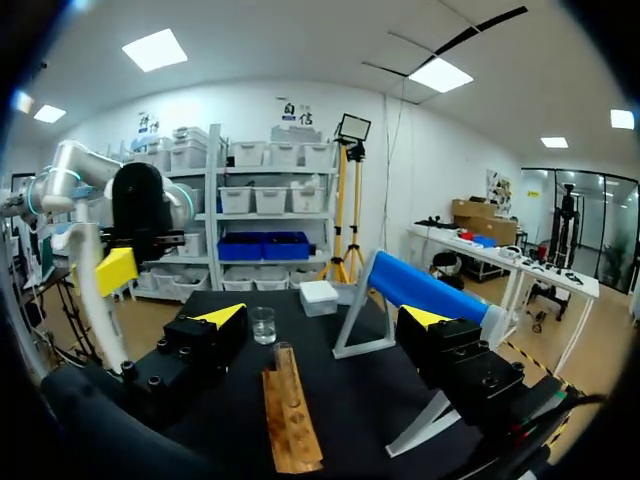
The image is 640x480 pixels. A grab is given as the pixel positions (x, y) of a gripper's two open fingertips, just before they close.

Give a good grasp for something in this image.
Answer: [[248, 323], [278, 320]]

